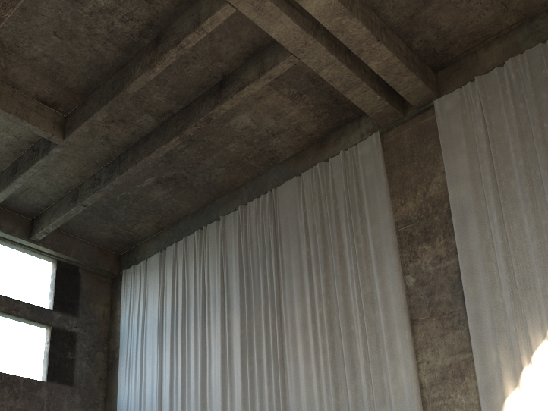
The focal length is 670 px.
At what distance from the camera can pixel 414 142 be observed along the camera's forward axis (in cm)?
1210

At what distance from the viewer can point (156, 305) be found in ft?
49.9

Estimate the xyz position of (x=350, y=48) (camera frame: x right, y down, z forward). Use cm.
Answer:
(117, -237, 1101)

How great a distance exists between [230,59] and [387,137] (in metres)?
3.14

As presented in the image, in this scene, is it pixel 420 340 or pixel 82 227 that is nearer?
pixel 420 340

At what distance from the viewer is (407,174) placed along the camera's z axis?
11918 millimetres

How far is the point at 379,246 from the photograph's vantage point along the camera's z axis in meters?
11.5

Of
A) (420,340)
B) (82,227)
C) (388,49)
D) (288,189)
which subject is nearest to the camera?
(420,340)

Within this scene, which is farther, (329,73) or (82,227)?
(82,227)

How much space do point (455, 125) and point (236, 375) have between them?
5.95 m

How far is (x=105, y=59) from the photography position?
11.6 meters

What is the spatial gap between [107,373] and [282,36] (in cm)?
939

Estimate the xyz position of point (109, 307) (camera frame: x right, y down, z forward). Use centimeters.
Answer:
(-422, 259, 1680)

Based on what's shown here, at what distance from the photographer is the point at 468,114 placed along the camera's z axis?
37.3 feet

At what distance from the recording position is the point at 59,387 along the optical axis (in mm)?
14711

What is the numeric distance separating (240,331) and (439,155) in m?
4.91

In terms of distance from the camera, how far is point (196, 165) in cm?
1428

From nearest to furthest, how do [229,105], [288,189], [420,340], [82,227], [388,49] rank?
1. [420,340]
2. [388,49]
3. [229,105]
4. [288,189]
5. [82,227]

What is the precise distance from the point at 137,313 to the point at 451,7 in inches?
364

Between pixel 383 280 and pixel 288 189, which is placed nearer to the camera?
pixel 383 280

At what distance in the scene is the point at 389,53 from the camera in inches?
439

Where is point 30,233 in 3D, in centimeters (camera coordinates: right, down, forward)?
(-569, 65, 1547)

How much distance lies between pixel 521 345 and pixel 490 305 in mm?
771
